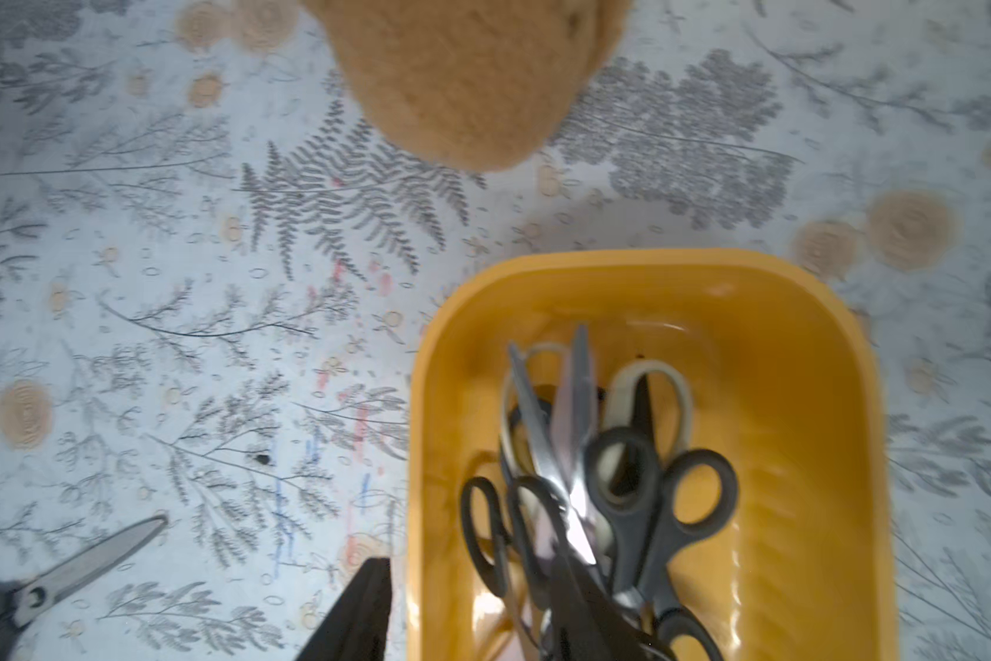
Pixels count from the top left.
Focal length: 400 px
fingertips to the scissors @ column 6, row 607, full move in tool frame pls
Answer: Left 0.265 m, down 0.134 m and forward 0.076 m.
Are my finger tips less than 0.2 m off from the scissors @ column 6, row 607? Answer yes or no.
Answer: No.
